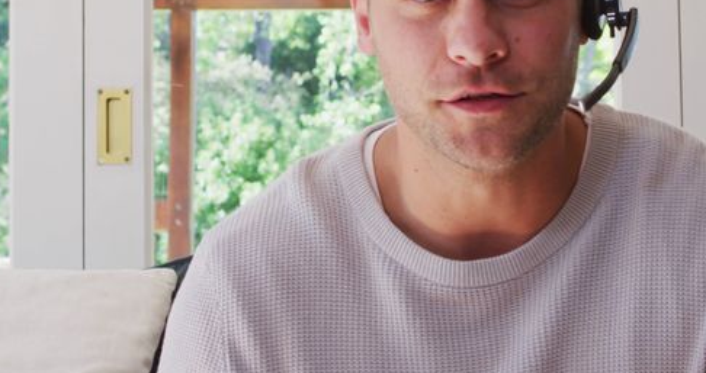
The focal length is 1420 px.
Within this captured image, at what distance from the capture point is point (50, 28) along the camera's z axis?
2.62 meters

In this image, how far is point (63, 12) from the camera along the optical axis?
2.62 m

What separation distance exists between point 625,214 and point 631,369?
16 centimetres

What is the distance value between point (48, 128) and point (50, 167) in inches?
2.8

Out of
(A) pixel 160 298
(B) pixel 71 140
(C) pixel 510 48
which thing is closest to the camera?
(C) pixel 510 48

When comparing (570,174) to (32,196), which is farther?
(32,196)

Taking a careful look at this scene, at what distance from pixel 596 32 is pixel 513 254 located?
271 millimetres

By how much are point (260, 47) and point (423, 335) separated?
1.37m

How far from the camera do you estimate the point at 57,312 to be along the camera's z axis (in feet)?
6.80

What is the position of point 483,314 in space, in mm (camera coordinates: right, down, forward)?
(128, 126, 1395)

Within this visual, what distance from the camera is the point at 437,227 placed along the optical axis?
56.4 inches

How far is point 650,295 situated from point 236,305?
1.34 ft

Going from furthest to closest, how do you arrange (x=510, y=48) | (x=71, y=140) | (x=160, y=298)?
(x=71, y=140) > (x=160, y=298) > (x=510, y=48)

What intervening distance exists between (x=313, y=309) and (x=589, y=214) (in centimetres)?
29

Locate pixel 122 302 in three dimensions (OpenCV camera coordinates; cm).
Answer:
(-33, 17, 211)

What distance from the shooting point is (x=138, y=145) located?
2.60m

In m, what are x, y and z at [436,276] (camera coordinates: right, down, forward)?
(0.08, 0.09, 1.40)

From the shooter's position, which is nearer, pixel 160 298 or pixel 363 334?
pixel 363 334

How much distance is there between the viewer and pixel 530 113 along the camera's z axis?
1.34 m

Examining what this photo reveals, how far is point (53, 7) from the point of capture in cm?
262

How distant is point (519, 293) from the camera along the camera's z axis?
4.59 ft

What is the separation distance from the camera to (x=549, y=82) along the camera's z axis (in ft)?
4.41
